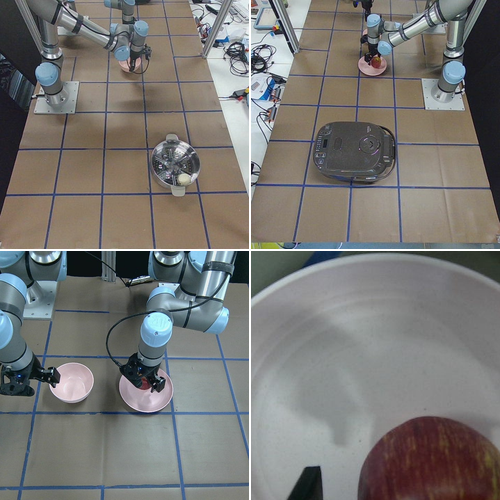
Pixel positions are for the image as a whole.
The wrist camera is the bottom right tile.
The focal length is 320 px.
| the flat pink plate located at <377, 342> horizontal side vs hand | left |
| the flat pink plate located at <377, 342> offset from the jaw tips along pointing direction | 0.013 m |
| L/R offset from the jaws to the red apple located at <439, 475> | right by 0.006 m |
